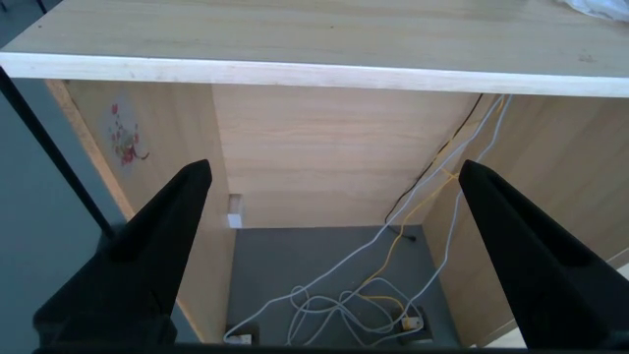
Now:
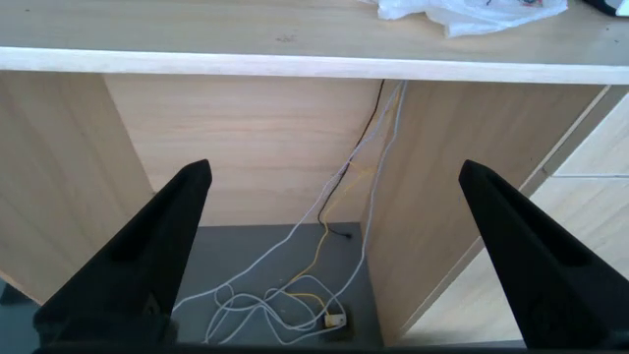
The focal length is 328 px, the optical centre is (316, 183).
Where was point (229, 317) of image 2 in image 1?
[307, 319]
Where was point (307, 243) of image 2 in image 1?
[373, 245]
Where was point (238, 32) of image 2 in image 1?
[565, 54]
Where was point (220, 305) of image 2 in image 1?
[298, 307]
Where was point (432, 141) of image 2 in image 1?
[552, 149]
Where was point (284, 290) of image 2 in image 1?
[358, 293]
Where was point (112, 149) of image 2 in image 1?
[213, 153]
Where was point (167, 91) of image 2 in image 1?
[270, 95]
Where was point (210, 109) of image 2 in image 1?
[308, 113]
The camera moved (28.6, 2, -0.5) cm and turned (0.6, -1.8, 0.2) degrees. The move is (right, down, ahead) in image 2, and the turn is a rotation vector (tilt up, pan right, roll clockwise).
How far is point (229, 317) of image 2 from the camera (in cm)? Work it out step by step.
Match in image 1: (307, 319)
Lens distortion: small
Without the rotation = (307, 319) rotated by (-0.6, 1.8, -0.2) degrees = (318, 323)
Disparity in x = 318 - 229 = 89 px
Pixels from centre = 318 - 316 = 2 px
Depth = (focal length * move right - pixels from centre * move ahead) / disparity = (328 * 28.6 - 2 * (-0.5)) / 89 = (9380.8 - (-1)) / 89 = 9381.8 / 89 = 105.4 cm
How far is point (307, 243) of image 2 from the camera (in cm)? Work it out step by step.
Match in image 1: (373, 245)
Lens distortion: small
Without the rotation = (373, 245) rotated by (-0.6, 1.8, -0.2) degrees = (384, 249)
Disparity in x = 384 - 307 = 77 px
Pixels from centre = 384 - 316 = 68 px
Depth = (focal length * move right - pixels from centre * move ahead) / disparity = (328 * 28.6 - 68 * (-0.5)) / 77 = (9380.8 - (-34)) / 77 = 9414.8 / 77 = 122.3 cm
